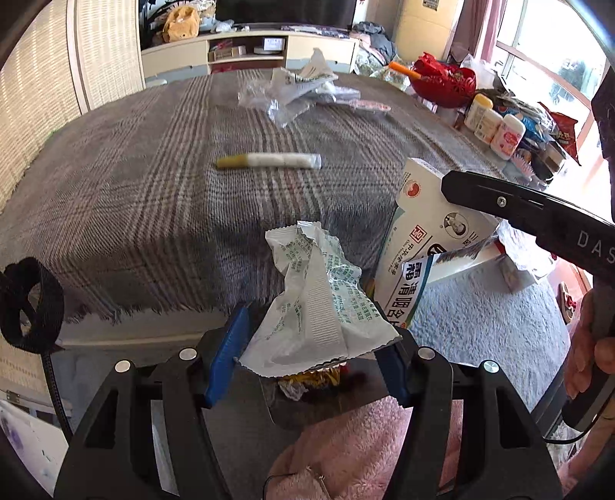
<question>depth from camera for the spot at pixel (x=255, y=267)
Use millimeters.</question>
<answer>229</answer>
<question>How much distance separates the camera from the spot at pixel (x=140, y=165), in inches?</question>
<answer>8.1</answer>
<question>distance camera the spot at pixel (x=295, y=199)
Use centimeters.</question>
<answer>19.5</answer>
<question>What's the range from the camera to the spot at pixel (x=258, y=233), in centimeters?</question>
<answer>18.6</answer>
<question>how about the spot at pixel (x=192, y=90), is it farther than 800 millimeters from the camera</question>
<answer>No.</answer>
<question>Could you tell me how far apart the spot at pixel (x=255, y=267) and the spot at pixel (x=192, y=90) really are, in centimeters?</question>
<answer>41.1</answer>
